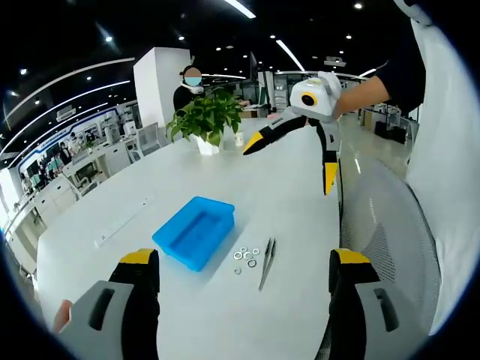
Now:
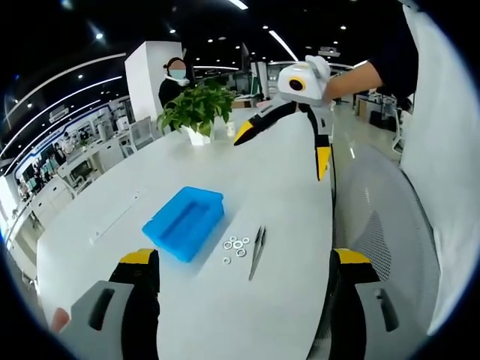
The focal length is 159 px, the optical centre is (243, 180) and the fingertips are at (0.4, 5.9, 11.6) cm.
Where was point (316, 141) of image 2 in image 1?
[324, 156]
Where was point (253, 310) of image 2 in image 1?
[262, 319]
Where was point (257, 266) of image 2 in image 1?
[267, 277]
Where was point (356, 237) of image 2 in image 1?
[361, 249]
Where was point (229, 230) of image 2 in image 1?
[240, 241]
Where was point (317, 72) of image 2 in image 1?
[329, 88]
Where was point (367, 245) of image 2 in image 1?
[372, 256]
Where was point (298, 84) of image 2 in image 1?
[310, 99]
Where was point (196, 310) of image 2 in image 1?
[205, 317]
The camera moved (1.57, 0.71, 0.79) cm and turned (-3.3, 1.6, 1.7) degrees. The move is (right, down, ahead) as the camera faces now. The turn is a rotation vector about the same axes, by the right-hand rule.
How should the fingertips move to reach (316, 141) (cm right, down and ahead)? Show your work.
Match in image 1: (324, 156)
Lens distortion: small
Corrected for the turn = (324, 156) rotated by (3.3, -1.6, -1.7) degrees = (318, 145)
Parallax in y = 145 - 141 = 4 px, too small to triangulate
Depth ~ 21.7 cm
Right of the camera ~ 11.2 cm
Down from the camera ~ -6.0 cm
Offset = (right, down, depth) - fingertips = (11.2, -6.0, 21.7) - (0.4, 5.9, 11.6) = (10.8, -11.9, 10.1) cm
If I closed now, would that point be between the fingertips? no
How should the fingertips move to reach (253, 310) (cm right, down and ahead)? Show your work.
Match in image 1: (262, 319)
Lens distortion: too large to triangulate
Depth ~ 18.1 cm
Right of the camera ~ 1.5 cm
Down from the camera ~ 19.7 cm
Offset = (right, down, depth) - fingertips = (1.5, 19.7, 18.1) - (0.4, 5.9, 11.6) = (1.1, 13.8, 6.5) cm
If I closed now, would that point be between the fingertips? no
